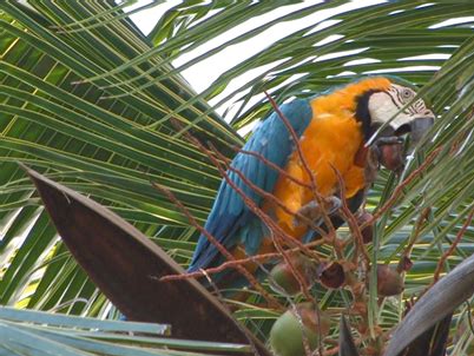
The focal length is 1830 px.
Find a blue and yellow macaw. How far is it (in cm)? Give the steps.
Pixel: (321, 152)
Edge pixels: (189, 268), (406, 86)
Apparent size = √((406 - 189)² + (268 - 86)²) = 283 px
True size ≈ 46.0 cm
Distance from the camera = focal length · true size / apparent size = 1830 · 46.0 / 283 = 297.5 cm
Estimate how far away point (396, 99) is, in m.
2.95
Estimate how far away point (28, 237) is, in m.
2.77
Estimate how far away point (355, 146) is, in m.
2.97
